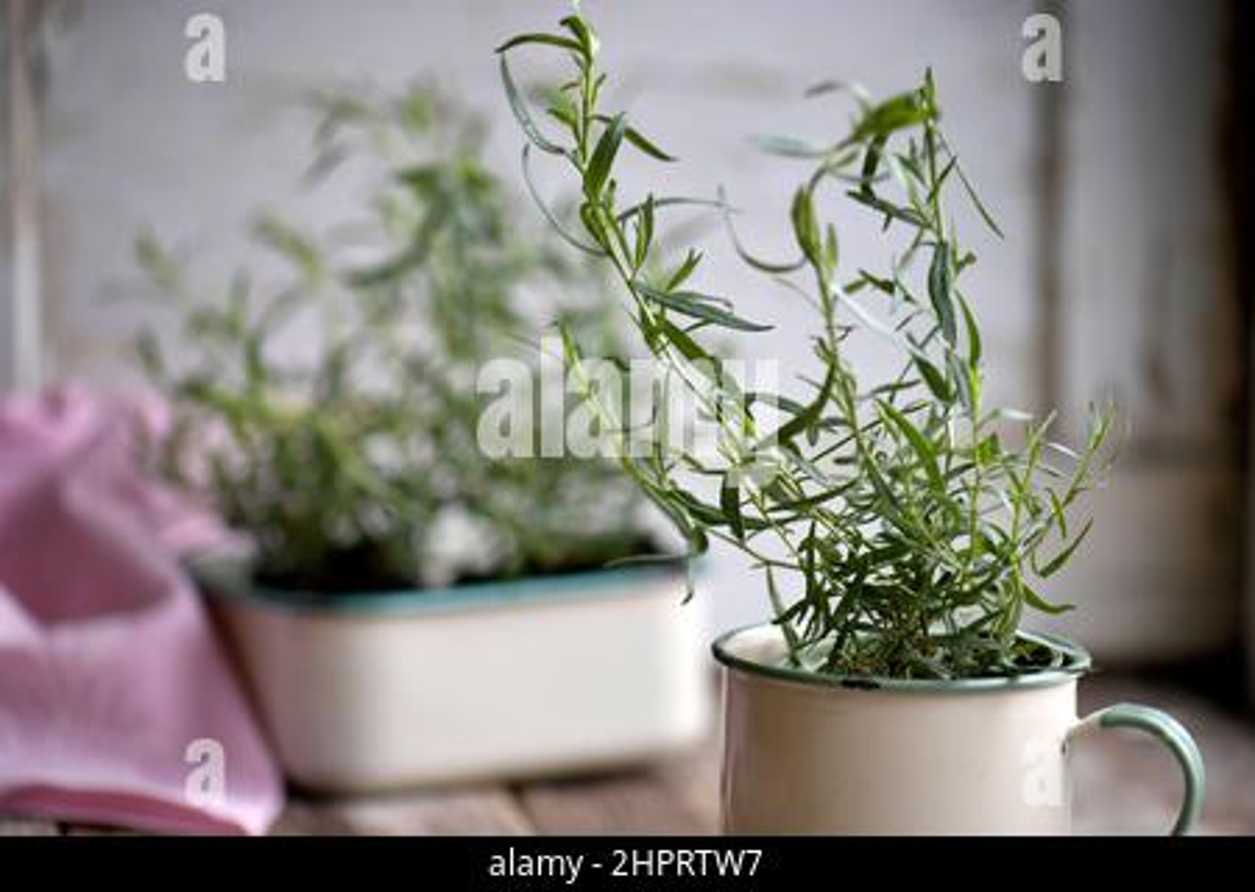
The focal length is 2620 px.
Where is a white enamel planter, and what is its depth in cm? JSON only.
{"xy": [467, 675], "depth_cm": 92.3}
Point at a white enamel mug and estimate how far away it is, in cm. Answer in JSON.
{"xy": [910, 748], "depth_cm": 63.4}
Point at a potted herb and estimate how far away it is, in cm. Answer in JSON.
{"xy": [857, 489], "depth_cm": 65.0}
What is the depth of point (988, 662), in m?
0.657
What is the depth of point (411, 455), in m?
0.947
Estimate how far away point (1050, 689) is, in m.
0.641
